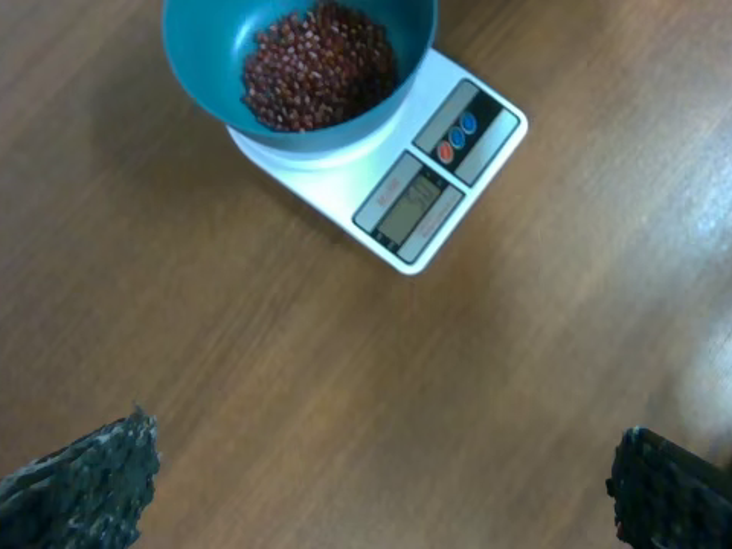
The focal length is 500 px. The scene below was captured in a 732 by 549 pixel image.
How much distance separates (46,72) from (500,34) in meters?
0.38

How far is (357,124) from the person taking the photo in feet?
0.95

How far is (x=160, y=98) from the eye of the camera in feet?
1.36

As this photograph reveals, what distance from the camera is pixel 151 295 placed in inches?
15.07

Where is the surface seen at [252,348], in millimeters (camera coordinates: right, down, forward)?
(-83, 54, 368)

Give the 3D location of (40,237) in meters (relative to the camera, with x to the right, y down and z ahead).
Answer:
(-0.255, -0.029, 0.400)

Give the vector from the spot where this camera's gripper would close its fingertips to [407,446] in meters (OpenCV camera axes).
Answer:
(0.025, 0.086, 0.250)

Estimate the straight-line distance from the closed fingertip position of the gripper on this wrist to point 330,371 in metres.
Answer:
0.27

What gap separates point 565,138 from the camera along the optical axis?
0.38 metres

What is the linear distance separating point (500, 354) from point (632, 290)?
10.8cm

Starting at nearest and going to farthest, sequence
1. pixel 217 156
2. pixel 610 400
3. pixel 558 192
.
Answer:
pixel 610 400 < pixel 558 192 < pixel 217 156

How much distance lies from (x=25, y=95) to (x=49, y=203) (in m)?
0.10

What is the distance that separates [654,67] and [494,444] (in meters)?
0.32

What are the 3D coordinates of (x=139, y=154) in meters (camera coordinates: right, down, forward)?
(-0.181, -0.096, 0.406)

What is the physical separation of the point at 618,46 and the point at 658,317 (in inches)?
8.70

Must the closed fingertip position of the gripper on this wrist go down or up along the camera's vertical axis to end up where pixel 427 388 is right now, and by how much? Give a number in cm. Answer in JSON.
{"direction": "down", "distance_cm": 4.7}

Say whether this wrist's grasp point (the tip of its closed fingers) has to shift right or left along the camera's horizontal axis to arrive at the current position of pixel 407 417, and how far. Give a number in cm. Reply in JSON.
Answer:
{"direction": "right", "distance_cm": 2.6}

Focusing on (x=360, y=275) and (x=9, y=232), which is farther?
(x=9, y=232)

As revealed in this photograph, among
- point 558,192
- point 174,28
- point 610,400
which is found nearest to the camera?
point 174,28

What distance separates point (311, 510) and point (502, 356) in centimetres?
17.1

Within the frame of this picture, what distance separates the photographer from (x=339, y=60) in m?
0.36

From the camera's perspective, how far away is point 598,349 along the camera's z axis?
34.6cm

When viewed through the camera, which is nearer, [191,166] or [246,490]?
[246,490]

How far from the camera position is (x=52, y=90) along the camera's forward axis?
0.42 meters

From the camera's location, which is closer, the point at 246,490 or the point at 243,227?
the point at 246,490

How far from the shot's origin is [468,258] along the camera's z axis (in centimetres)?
36.7

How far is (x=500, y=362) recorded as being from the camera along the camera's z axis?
35.0cm
